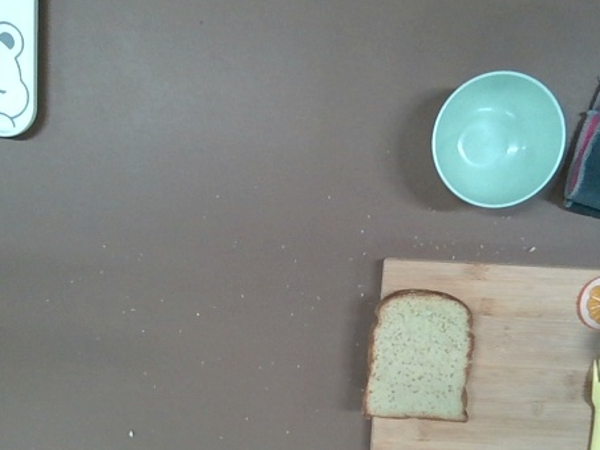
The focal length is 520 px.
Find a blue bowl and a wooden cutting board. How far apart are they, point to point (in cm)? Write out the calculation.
Blue bowl: at (499, 129), depth ~ 49.7 cm
Wooden cutting board: at (528, 408), depth ~ 56.3 cm
Difference in the image plane ~ 29.0 cm
Depth difference = 56.3 - 49.7 = 6.6 cm
Distance = sqrt(difference in the image plane**2 + depth difference**2) = sqrt(29.0**2 + 6.6**2) = 29.7 cm
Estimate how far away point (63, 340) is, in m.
0.589
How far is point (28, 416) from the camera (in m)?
0.613
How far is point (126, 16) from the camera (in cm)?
50.7
